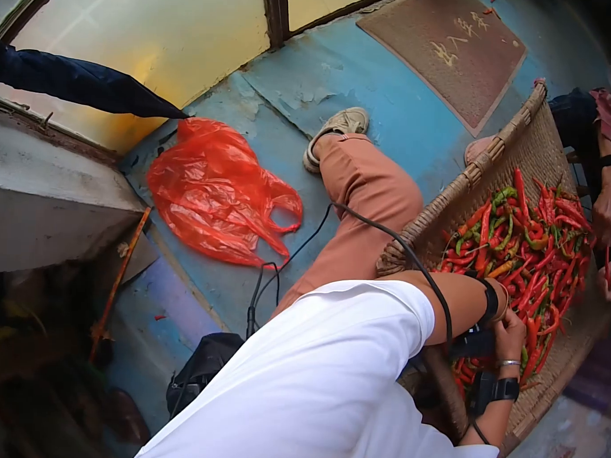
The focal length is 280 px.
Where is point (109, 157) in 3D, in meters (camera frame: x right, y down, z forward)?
(-0.548, -0.208, 0.613)

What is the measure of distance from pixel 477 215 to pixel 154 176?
29.56 inches

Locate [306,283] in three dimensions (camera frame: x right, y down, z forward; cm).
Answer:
(0.2, 7.4, 37.0)

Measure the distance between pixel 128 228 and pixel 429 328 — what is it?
76.2 centimetres

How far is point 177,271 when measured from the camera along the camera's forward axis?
2.323ft

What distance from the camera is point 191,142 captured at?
2.198ft

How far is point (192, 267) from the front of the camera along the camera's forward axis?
70.8 cm

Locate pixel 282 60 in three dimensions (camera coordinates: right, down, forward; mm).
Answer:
(-56, -517, 727)

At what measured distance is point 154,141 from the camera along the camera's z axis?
27.77 inches

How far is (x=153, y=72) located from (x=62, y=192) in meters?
0.367

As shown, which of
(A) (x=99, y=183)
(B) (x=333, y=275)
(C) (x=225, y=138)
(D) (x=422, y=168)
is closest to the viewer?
(B) (x=333, y=275)

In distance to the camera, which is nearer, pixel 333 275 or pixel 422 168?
pixel 333 275

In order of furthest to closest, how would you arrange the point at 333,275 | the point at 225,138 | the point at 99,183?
the point at 225,138 > the point at 99,183 > the point at 333,275

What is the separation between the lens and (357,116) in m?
0.694

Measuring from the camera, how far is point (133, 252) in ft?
2.168

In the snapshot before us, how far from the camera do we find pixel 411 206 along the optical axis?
1.039 feet

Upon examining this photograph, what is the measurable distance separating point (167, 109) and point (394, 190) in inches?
22.69

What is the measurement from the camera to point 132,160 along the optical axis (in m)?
0.694

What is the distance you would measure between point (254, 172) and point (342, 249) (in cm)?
41.8

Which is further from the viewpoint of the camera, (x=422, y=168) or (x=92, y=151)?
(x=422, y=168)

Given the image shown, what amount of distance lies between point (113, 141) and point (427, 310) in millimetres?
831

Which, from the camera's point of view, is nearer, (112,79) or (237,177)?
(112,79)

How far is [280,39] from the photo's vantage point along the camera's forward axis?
687 millimetres
